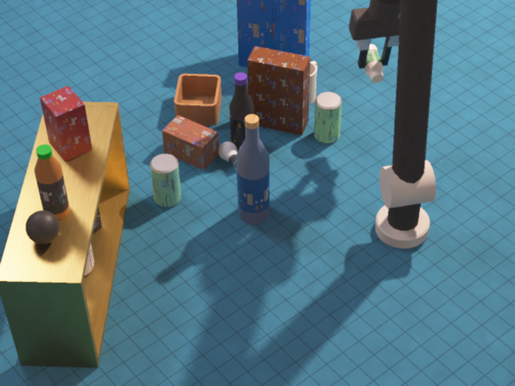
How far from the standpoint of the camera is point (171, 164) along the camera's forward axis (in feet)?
8.234

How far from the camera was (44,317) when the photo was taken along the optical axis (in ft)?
7.017

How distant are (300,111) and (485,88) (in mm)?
540

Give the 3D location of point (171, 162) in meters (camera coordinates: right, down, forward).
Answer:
(-0.201, -0.071, 2.514)

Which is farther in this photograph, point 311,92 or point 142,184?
point 311,92

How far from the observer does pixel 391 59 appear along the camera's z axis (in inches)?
116.88

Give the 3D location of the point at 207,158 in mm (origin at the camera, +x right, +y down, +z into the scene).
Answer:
(-125, -85, 2658)

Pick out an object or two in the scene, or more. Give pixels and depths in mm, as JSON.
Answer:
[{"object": "bulb", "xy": [228, 153], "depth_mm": 2657}, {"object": "box", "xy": [191, 142], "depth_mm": 2627}]

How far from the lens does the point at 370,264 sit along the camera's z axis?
8.025ft

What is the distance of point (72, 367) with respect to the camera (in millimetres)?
2258

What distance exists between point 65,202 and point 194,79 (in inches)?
30.52

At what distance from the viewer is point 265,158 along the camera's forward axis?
2412 mm

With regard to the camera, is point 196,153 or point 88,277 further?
point 196,153

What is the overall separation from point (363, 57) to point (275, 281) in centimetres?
56.5

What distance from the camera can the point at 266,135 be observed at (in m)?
2.756

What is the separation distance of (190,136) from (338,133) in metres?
0.380

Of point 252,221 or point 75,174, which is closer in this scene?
point 75,174

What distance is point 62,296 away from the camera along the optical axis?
6.851ft
